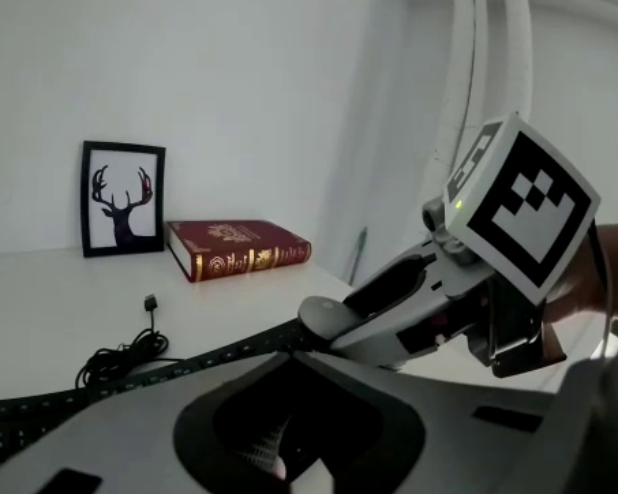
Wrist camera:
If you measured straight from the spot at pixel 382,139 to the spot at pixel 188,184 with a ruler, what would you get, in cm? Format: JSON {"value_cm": 80.2}
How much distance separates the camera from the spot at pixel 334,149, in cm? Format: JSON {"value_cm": 64.9}
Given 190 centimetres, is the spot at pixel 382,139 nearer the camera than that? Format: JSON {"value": true}
